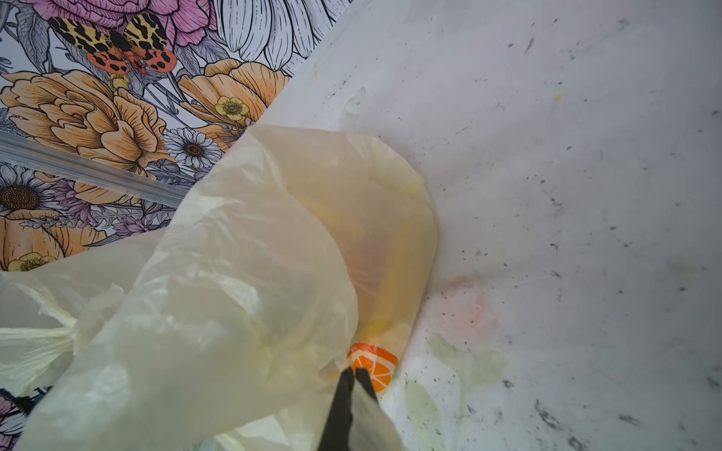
Prompt: How far is the spot at column 579, row 54 to the spot at column 560, row 392? (Unit: centimeters)
Response: 19.8

Prompt: Check whether the distance from the camera to the spot at column 579, row 54 exceeds 36 cm. Yes or no?
Response: No

Prompt: distance from camera to the spot at column 449, row 109? (Unit: centimeters)
Response: 22.3

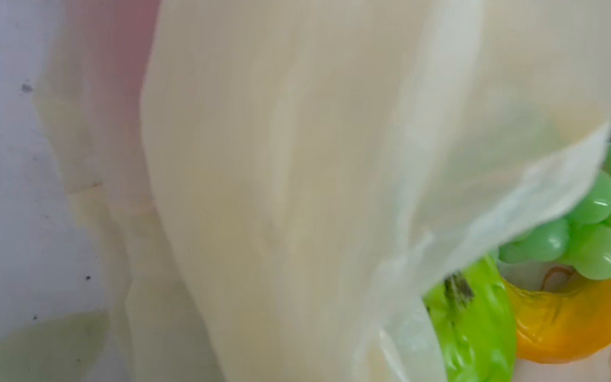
Prompt: How far is the spot at column 66, row 270 to the spot at column 35, row 213? (Unit: centimeters)
Response: 1.5

Prompt: Check whether the distance from the camera to the spot at column 27, row 174 exceeds 9 cm. Yes or no?
Response: Yes

Prompt: distance from camera to the spot at column 66, row 270? (Unit: centimeters)
Response: 13.6

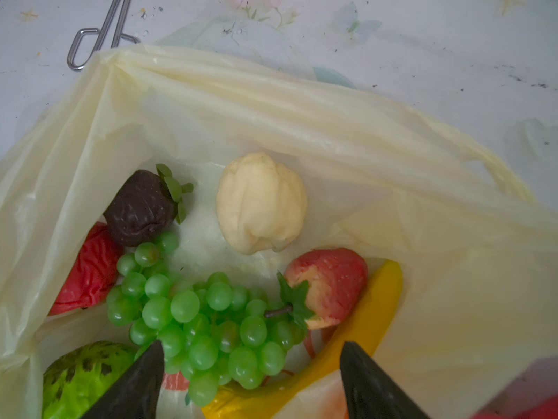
Prompt: How far is the spot at column 176, row 78 to the spot at column 389, row 40? (Unit: centimeters)
Response: 22.4

Prompt: Check whether the distance from the camera to the spot at column 101, row 144 exceeds 20 cm. Yes or no?
Response: No

Prompt: distance from camera to the spot at column 389, row 40? (Unit: centimeters)
Response: 25.7

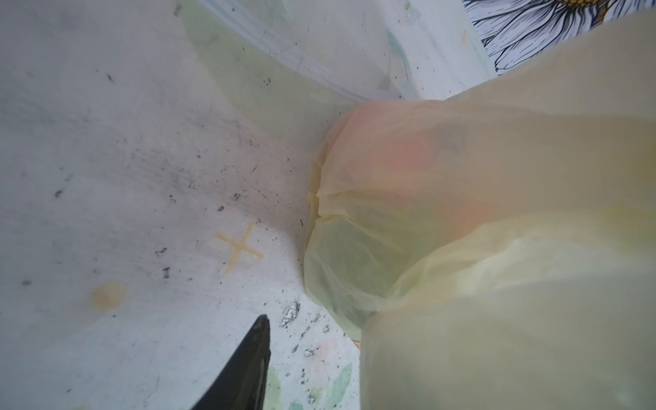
Prompt: How far is the spot at column 221, row 52 to the spot at column 312, row 203? (Unit: centimeters)
Response: 11.1

Prompt: Check whether the distance from the camera to the spot at column 189, row 128 exceeds 7 cm. Yes or no?
Response: Yes

Prompt: distance from camera to the spot at column 193, row 397? (Unit: centimeters)
Response: 12.7

